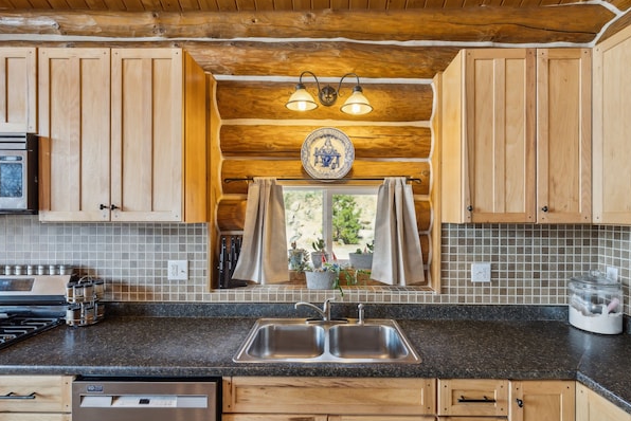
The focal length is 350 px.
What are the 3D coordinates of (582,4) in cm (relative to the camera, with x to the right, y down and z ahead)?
(154, -119, 196)

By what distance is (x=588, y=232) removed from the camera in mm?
1987

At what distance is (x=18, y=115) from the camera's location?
1.74m

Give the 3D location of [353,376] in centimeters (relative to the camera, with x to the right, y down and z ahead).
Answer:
(15, 67, 141)

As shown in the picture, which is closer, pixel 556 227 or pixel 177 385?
pixel 177 385

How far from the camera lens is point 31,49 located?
1.75m

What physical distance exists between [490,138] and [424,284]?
3.09 feet

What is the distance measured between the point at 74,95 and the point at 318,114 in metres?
1.27

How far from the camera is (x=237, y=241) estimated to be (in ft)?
6.93

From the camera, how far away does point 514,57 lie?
5.49 feet

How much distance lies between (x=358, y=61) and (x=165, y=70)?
107 cm

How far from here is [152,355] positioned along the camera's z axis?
1.49 m

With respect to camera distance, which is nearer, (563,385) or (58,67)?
(563,385)

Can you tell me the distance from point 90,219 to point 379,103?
1695 mm

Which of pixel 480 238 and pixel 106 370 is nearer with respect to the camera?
pixel 106 370

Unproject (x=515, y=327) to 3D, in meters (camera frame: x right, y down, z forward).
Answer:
(1.08, 0.63, 1.86)

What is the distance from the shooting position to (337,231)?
2.24 metres

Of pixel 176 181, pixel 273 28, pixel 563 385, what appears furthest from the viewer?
pixel 273 28

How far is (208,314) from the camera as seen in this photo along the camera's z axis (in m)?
2.05

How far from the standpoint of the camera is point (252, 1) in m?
2.00

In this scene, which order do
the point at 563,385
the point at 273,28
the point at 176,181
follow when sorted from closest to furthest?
1. the point at 563,385
2. the point at 176,181
3. the point at 273,28

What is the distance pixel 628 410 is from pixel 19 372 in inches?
87.6

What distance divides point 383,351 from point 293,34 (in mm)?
1896
